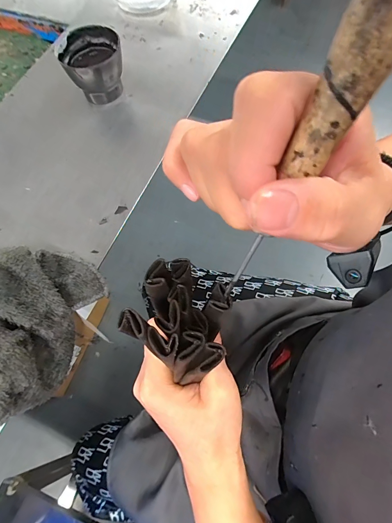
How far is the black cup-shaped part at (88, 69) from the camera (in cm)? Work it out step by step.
Opposite edges: (93, 24), (93, 104)
Actual size ~ 8.6 cm
Size in pixels = 104 - 24 = 80 px
Focal length ~ 310 px
Distance from the camera = focal length * actual size / size in pixels = 310 * 8.6 / 80 = 33.3 cm
